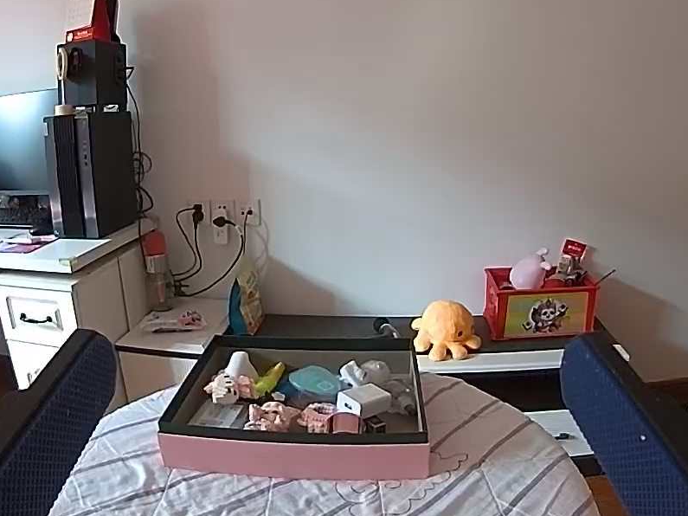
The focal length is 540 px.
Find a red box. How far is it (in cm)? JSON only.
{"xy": [558, 309], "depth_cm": 140.7}
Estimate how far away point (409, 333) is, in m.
1.467
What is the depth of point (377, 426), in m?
0.537
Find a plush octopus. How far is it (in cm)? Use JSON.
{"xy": [442, 328], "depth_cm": 136.7}
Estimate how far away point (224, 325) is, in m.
1.527
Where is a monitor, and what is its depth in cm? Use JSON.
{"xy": [0, 133], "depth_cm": 158.6}
